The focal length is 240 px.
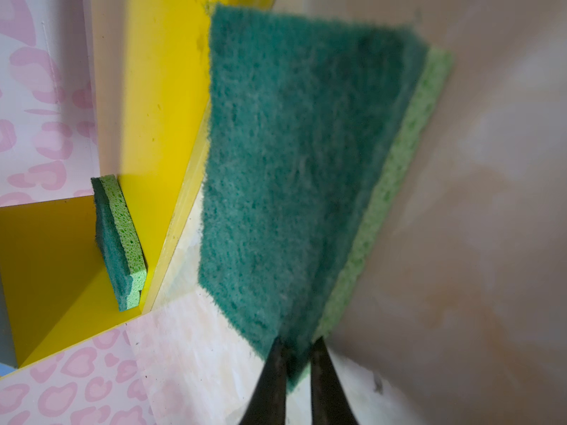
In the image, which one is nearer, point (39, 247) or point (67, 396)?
point (39, 247)

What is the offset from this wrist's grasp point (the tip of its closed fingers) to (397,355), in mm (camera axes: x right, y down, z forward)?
(32, -8, -21)

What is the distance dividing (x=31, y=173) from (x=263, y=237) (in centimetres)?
57.3

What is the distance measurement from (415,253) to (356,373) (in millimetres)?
53

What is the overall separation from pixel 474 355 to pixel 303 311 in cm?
4.6

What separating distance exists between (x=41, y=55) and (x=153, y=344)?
0.427 metres

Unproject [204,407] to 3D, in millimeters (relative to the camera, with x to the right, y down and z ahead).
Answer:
(-83, 194, 257)

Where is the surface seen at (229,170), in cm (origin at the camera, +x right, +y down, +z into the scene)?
(-1.9, -1.4, 8.9)

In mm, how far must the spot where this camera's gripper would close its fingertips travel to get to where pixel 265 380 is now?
26

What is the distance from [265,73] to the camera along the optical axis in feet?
0.218

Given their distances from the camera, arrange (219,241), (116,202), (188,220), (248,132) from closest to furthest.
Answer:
(248,132) → (219,241) → (188,220) → (116,202)

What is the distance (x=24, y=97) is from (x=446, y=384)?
552 mm

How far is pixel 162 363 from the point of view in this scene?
0.392 metres

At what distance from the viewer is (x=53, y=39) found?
33.7 cm

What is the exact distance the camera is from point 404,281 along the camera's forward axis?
6.7cm

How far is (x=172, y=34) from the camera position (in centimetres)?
11.7

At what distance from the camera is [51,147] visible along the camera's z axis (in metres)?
0.433

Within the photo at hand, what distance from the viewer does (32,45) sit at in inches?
13.07

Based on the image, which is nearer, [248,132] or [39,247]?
[248,132]

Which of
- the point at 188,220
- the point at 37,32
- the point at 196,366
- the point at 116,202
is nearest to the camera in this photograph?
the point at 188,220

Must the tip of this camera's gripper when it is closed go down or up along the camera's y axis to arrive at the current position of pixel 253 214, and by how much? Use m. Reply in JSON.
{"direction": "up", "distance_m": 0.050}

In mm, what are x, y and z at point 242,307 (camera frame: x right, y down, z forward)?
(-17, 39, 105)

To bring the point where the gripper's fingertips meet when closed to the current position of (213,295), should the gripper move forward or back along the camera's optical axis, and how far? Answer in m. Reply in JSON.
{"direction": "forward", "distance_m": 0.028}

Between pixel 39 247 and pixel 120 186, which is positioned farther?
pixel 39 247

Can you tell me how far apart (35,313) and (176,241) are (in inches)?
9.85

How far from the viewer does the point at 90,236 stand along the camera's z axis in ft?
1.230

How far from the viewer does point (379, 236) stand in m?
0.070
